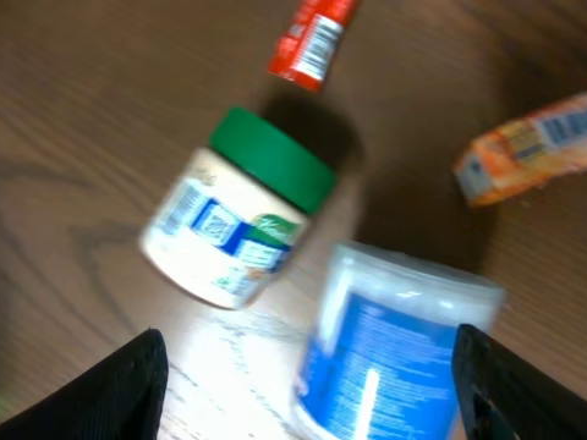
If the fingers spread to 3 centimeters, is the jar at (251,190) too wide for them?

Yes

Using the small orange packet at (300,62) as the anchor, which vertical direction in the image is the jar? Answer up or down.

Down

